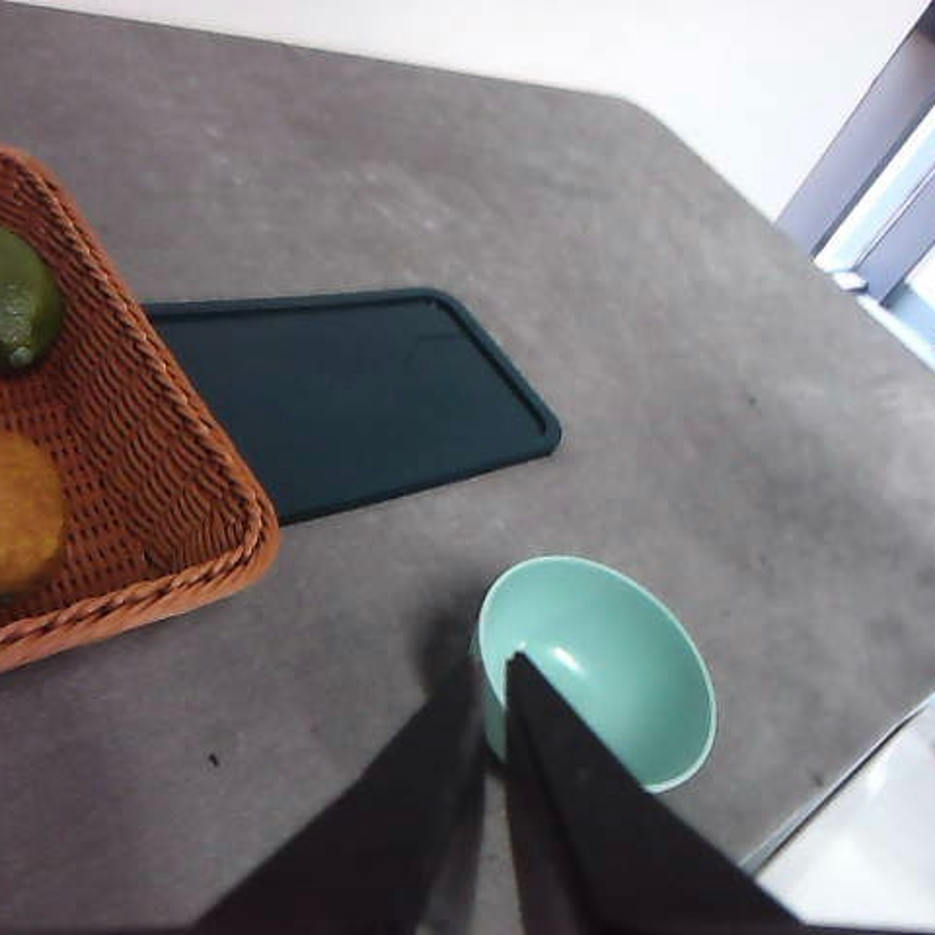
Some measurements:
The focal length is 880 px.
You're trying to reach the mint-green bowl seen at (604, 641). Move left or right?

right

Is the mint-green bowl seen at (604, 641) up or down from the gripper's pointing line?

down

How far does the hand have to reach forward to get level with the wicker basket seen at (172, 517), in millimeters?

249 millimeters

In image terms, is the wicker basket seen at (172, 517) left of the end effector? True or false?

true

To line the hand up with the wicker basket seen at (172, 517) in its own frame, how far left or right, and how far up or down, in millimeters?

142 millimeters left; 84 millimeters down

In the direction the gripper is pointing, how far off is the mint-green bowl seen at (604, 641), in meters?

0.288 meters

